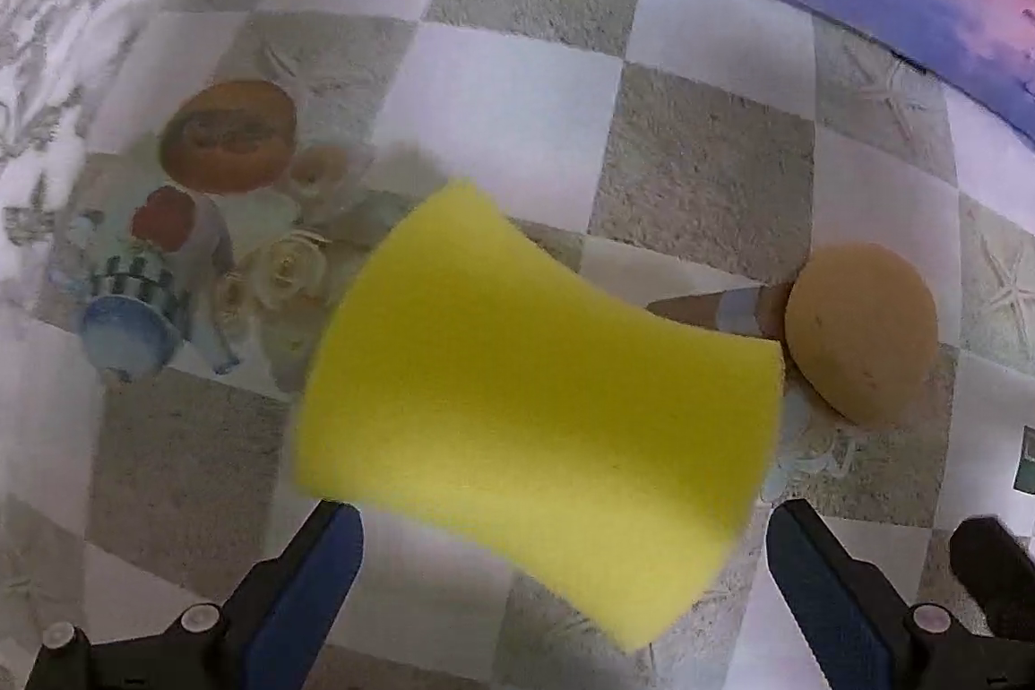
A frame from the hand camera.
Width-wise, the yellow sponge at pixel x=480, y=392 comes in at 57 millimetres.
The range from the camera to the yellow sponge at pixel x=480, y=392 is 107 millimetres.
